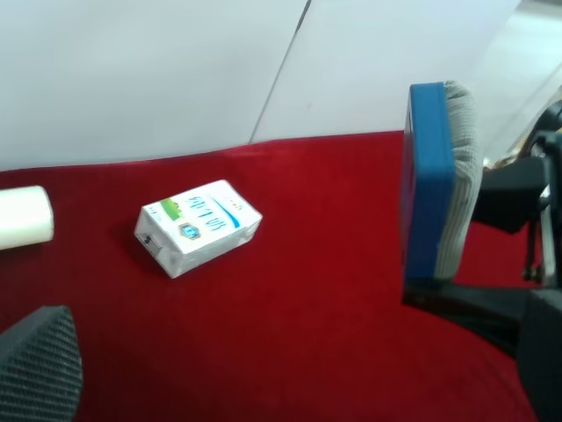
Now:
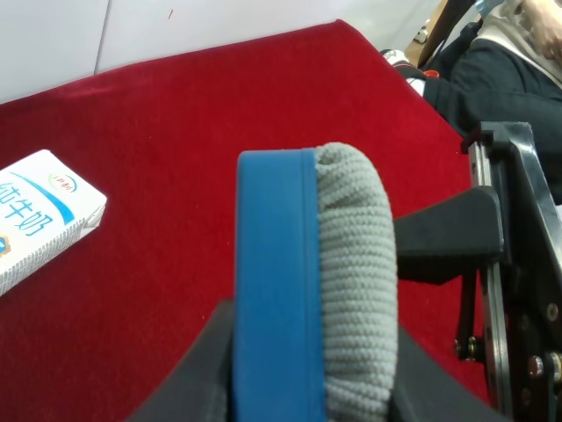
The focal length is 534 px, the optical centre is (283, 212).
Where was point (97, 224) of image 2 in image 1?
[250, 238]
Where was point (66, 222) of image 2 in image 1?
[235, 227]
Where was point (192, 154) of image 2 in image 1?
[316, 204]
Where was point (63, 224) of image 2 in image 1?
[233, 228]
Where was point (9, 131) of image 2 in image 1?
[193, 172]
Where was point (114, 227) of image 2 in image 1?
[259, 243]
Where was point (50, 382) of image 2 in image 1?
[214, 334]
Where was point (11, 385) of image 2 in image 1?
[189, 330]
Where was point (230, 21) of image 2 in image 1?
[350, 115]
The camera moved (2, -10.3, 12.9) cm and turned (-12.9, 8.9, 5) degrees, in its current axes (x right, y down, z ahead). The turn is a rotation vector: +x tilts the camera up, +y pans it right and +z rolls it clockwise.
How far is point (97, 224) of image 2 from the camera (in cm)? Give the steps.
Same point in image 1: (250, 238)
Lens distortion: small
Without the rotation = (250, 238) rotated by (12.9, -8.9, -5) degrees = (161, 123)
Disparity in y = 123 - 224 = -101 px
Pixels from centre = 123 - 212 = -89 px
Depth = (focal length * move down - pixels from centre * move ahead) / disparity = (534 * (-10.3) - (-89) * 12.9) / (-101) = (-5500.2 - (-1148.1)) / (-101) = -4352.1 / (-101) = 43.1 cm
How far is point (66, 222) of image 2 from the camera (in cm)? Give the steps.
Same point in image 1: (235, 227)
Lens distortion: small
Without the rotation = (235, 227) rotated by (12.9, -8.9, -5) degrees = (144, 112)
Disparity in y = 112 - 222 = -110 px
Pixels from centre = 112 - 212 = -100 px
Depth = (focal length * move down - pixels from centre * move ahead) / disparity = (534 * (-10.3) - (-100) * 12.9) / (-110) = (-5500.2 - (-1290)) / (-110) = -4210.2 / (-110) = 38.3 cm
